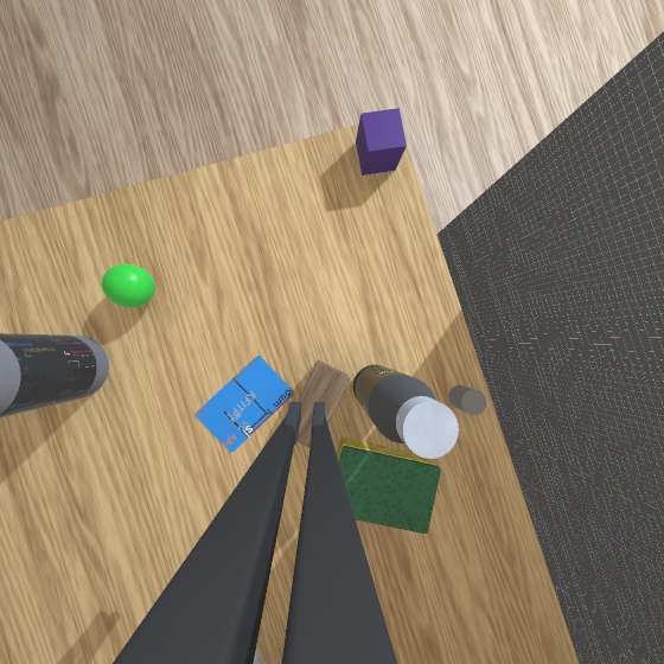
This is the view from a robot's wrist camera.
Who is nearer to the camera, the sponge located at 388,484 or the bottle located at 412,417?
bottle

How much more remote from the camera is the spot at 532,19 than the cylinder located at 467,400? In mm, please. No need to be exact. Leave out the unit.
783

please estimate depth for the block located at 320,390
In mm, please. No need to be exact. Leave out the unit.
250

Is it the spot at 620,505 or the card located at 244,403 that's farther from the camera?
spot at 620,505

Estimate the distance between the camera and the spot at 522,26. In mm, please. No need to be exact. Leave out the unit.
1040

Depth of the spot at 446,151 from the viewer? In mm, please. No need to be exact. Leave out the unit.
1005

Which would the camera see as farther away: the spot at 557,104 or the spot at 76,624?
spot at 557,104

